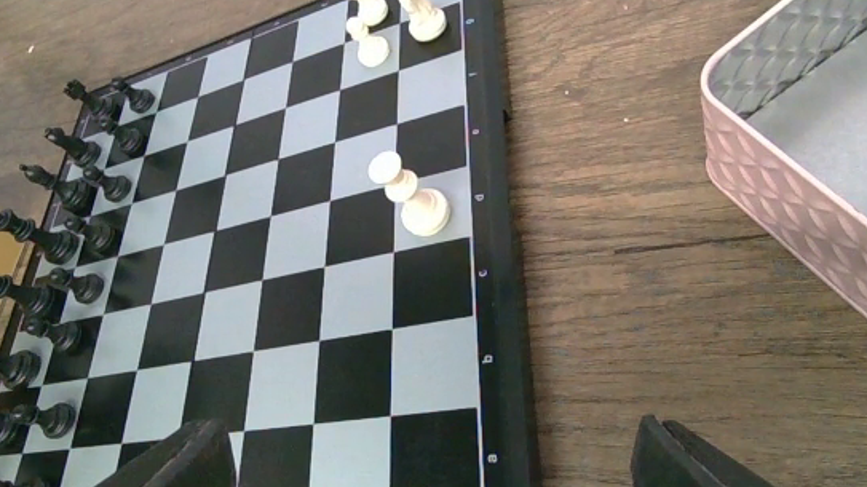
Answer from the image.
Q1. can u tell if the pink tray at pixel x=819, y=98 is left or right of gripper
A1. Right

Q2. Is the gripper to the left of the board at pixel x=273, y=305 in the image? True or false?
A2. False

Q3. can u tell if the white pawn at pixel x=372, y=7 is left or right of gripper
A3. Left

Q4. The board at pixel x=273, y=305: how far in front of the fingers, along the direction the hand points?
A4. Approximately 15.0cm

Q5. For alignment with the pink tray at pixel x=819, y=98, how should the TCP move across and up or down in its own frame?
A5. 13.5cm to the right and 2.4cm up

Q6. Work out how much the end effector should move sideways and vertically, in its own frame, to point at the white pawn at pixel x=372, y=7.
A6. 2.9cm to the left and 4.3cm up

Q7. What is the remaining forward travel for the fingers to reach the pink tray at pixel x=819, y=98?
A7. Approximately 14.4cm

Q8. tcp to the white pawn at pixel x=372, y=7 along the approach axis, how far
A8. Approximately 25.6cm

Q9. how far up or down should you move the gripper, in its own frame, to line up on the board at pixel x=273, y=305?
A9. 6.5cm down

